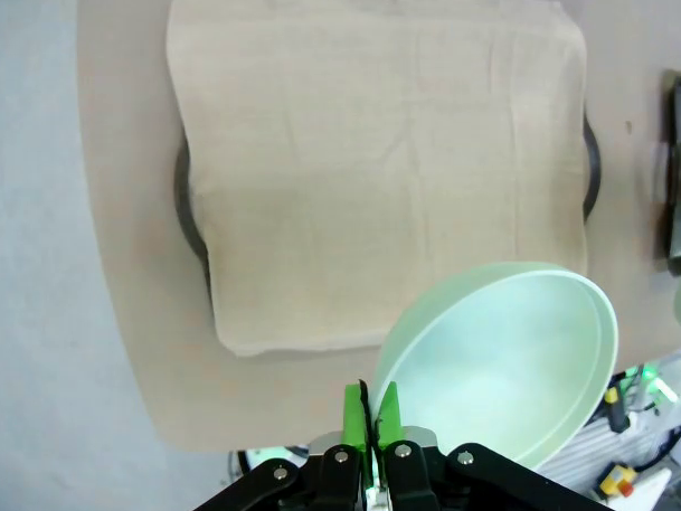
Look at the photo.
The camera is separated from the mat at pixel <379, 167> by 36.7 cm.
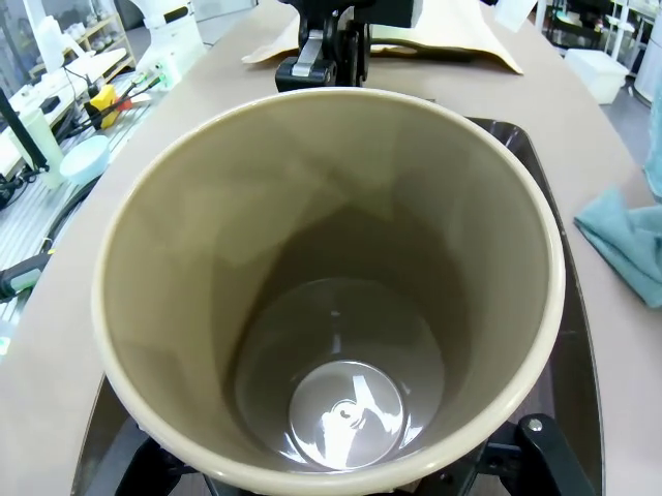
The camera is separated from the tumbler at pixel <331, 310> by 16.6 cm.
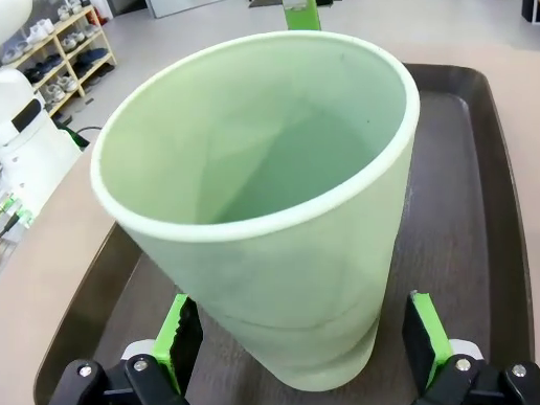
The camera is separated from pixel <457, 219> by 24.4 cm.
